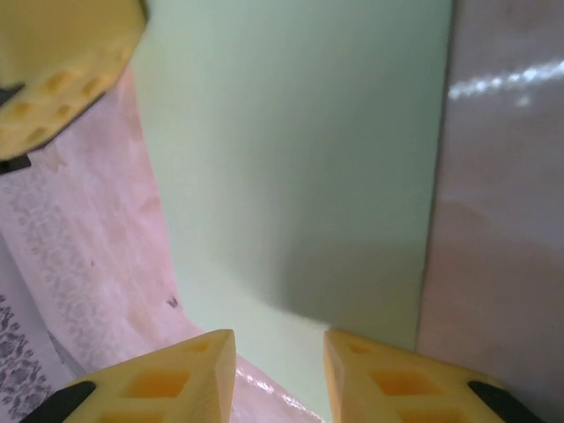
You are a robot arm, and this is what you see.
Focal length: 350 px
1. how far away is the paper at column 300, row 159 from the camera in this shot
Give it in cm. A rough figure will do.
8 centimeters
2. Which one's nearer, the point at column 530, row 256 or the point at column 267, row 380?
the point at column 530, row 256
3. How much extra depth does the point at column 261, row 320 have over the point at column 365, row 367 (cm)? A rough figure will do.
4 centimeters
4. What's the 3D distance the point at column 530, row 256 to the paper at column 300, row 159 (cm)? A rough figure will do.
5 centimeters
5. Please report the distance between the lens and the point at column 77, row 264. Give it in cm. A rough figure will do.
26 centimeters
